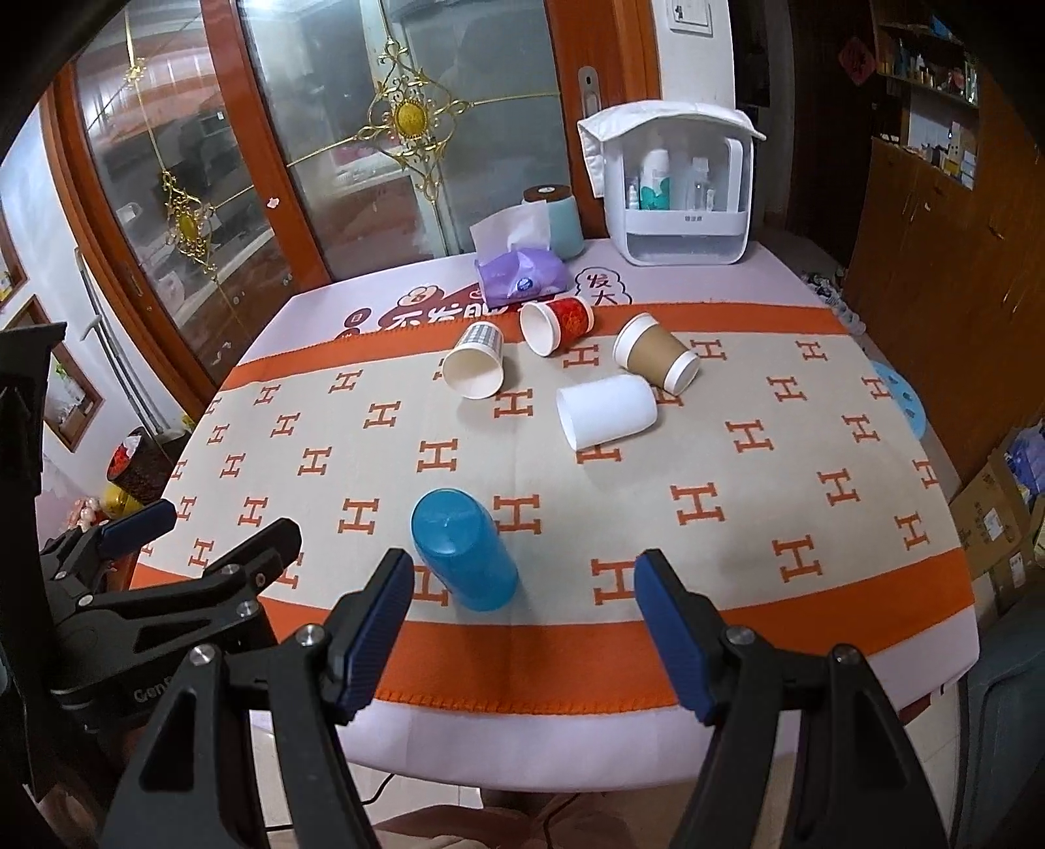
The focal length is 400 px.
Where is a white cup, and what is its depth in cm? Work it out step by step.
Location: (611, 408)
Edges: (600, 380), (614, 438)
Size in pixels = sqrt((614 - 600)**2 + (438 - 380)**2) = 60 px
True size ~ 6.0 cm
Depth = focal length * true size / size in pixels = 400 * 6.0 / 60 = 40.0 cm
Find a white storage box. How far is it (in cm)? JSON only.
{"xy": [618, 136], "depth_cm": 46.2}
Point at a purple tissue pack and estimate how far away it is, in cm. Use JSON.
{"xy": [520, 275], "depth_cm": 58.9}
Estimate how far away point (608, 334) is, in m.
0.534
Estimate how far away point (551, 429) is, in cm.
44.0
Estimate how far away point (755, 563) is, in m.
0.307
